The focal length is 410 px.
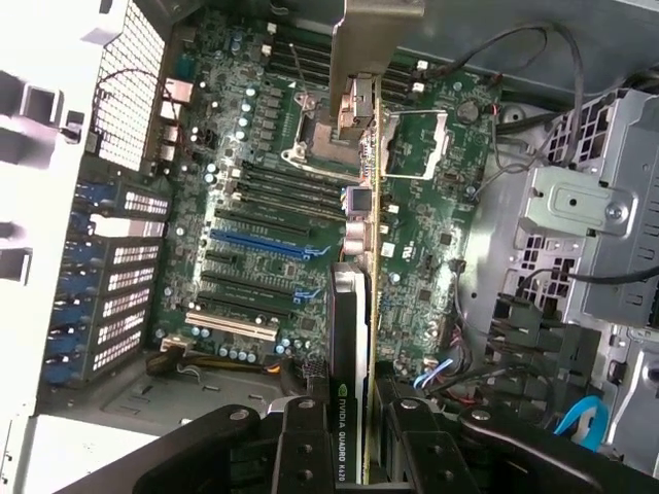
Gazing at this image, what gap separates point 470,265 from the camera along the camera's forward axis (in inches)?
16.38

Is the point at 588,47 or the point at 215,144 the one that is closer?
the point at 588,47

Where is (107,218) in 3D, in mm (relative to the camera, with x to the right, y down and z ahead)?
(-152, -23, 278)

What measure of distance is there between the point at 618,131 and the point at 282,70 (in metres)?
0.292

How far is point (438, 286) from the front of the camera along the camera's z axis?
1.305 ft

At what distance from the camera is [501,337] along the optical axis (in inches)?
13.71

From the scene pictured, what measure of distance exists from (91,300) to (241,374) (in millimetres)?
153

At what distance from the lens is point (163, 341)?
1.203 ft

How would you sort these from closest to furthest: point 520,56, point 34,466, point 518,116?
point 34,466 < point 520,56 < point 518,116

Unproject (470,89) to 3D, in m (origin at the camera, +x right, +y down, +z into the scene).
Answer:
(0.138, -0.159, 0.391)

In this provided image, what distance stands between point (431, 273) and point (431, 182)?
8.8 centimetres

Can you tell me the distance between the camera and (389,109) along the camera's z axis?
1.269 ft

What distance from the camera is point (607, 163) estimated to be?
0.323 meters

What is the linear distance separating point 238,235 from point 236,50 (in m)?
0.173

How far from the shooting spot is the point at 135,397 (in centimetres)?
29.1

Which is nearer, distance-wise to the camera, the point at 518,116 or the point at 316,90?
the point at 316,90

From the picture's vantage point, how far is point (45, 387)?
267mm

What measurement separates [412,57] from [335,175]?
134mm

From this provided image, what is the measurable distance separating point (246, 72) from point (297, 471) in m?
0.378

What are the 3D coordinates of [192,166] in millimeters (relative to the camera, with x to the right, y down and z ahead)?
(-129, -81, 382)

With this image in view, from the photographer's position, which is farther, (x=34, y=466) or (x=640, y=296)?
(x=640, y=296)

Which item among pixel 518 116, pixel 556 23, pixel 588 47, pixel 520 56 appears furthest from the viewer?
pixel 518 116

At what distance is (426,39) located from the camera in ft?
1.166
